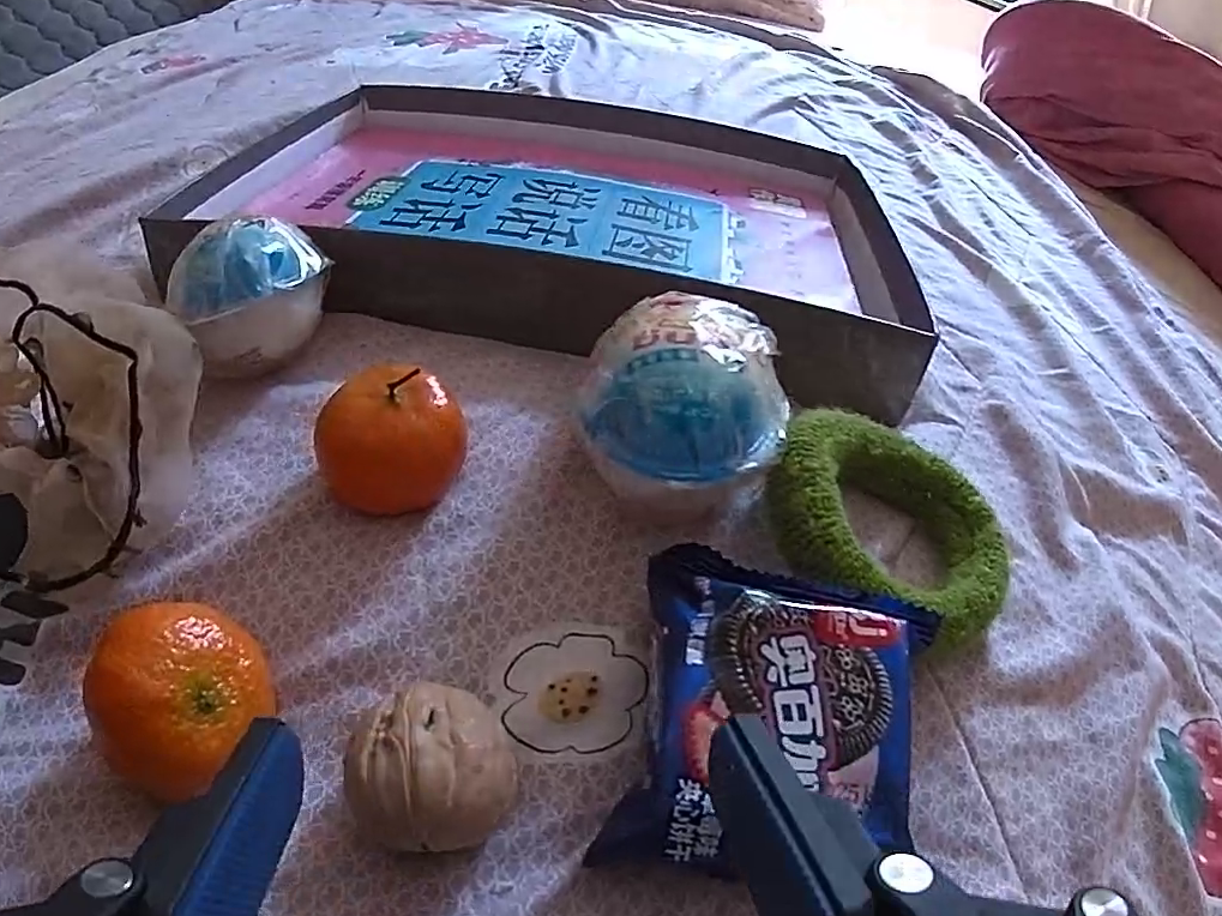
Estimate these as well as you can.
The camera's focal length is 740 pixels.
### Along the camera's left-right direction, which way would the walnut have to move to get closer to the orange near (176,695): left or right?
left

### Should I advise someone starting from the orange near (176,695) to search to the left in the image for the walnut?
no

